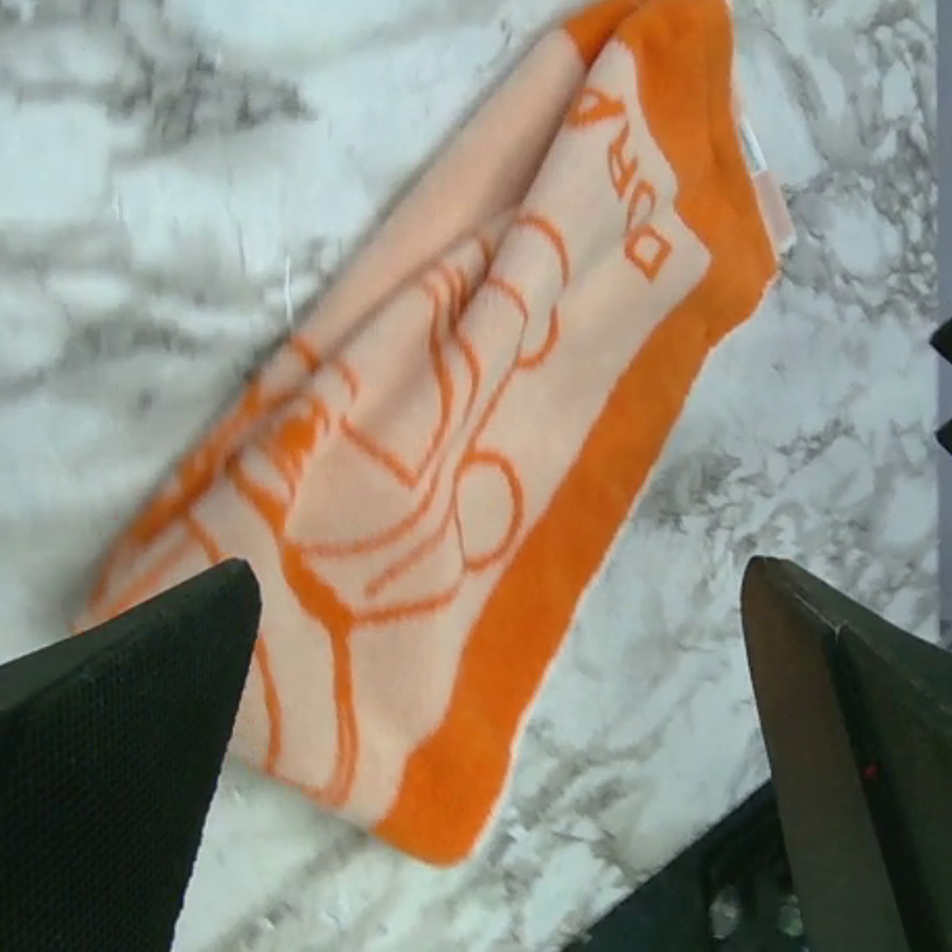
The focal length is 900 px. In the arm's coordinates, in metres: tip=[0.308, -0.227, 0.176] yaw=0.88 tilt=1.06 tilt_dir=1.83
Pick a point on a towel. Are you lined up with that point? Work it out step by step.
Towel: pixel (414, 474)
Going straight down, the gripper lands at: (101, 494)
Error right in the image ~ 0.090 m
Error up in the image ~ 0.001 m
Image right, in the arm's axes = (cos(yaw), sin(yaw)) = (cos(0.88), sin(0.88)) = (0.637, 0.771)
Image up, in the arm's axes = (-sin(yaw), cos(yaw)) = (-0.771, 0.637)
Move = error right * image right + error up * image up = 0.090 * (0.637, 0.771) + 0.001 * (-0.771, 0.637) = (0.057, 0.070) m
New position = tip + move = (0.308, -0.227) + (0.057, 0.070) = (0.365, -0.157) m
Length of the move = sqrt(0.057**2 + 0.070**2) = 0.090 m
Lined up (within 0.02 m)? 0.090 >= 0.02, so no
